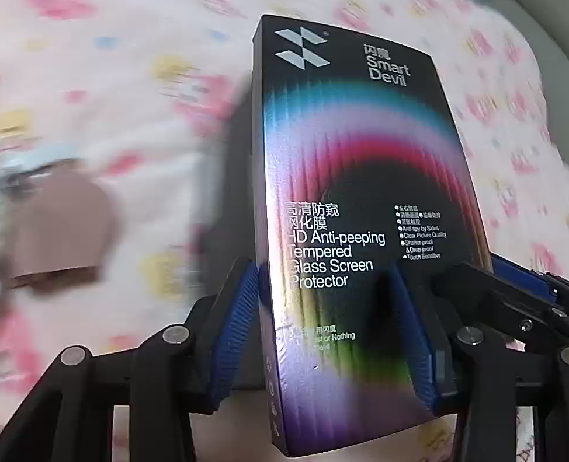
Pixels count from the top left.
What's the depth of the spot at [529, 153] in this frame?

68.6 centimeters

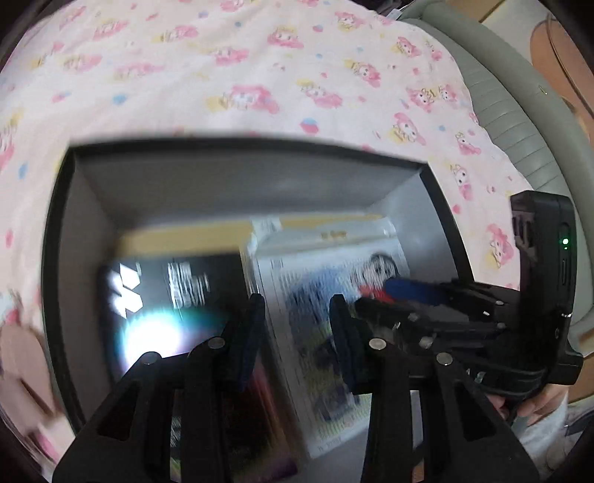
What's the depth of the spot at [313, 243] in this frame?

19.1 centimeters

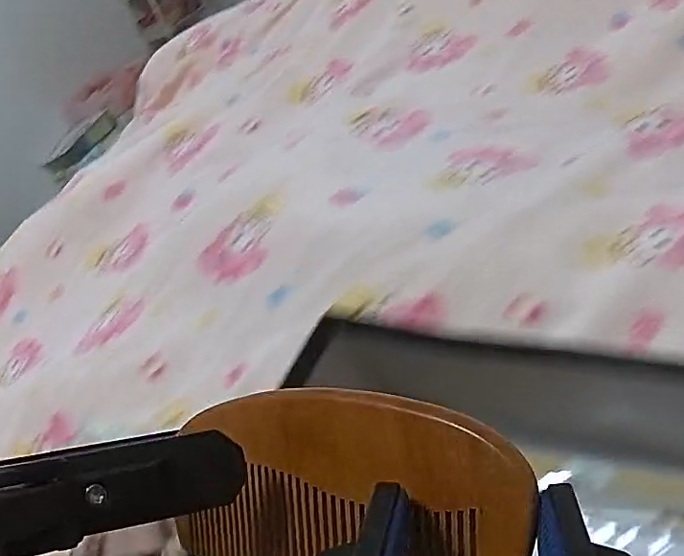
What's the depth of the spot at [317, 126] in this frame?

66.3 centimeters

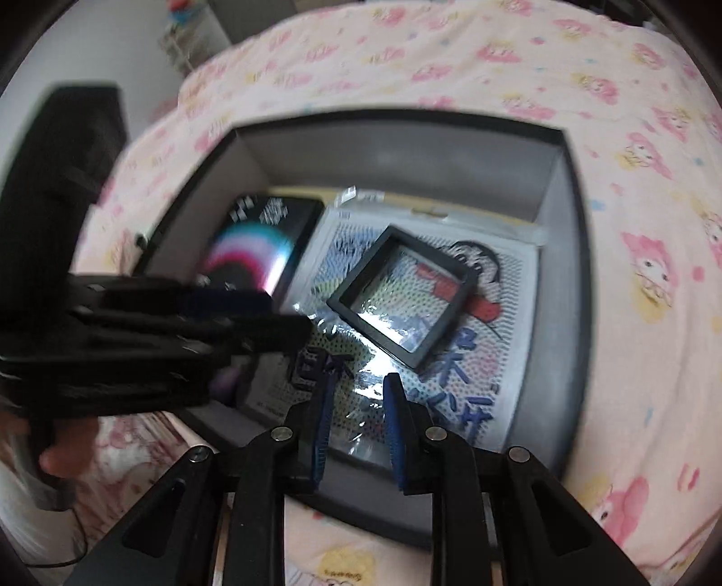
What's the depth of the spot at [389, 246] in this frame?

18.9 centimeters

